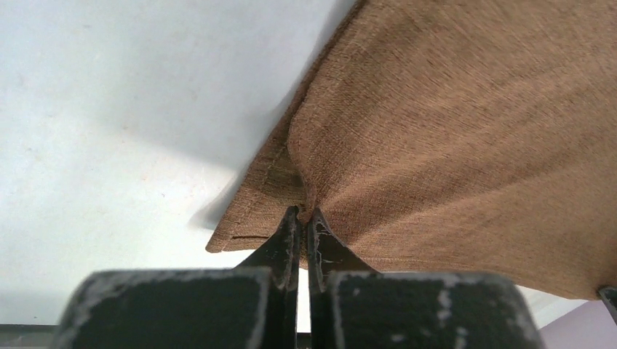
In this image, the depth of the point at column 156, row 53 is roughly 9.9 cm.
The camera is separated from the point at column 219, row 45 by 10.4 cm.
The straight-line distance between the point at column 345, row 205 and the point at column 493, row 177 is 10.1 cm.
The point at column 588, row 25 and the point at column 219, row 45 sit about 16.2 cm from each other.
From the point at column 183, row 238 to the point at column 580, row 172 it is 26.8 cm.
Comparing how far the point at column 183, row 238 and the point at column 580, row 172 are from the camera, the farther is the point at column 580, row 172.
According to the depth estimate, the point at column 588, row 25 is 14.0 cm from the camera.
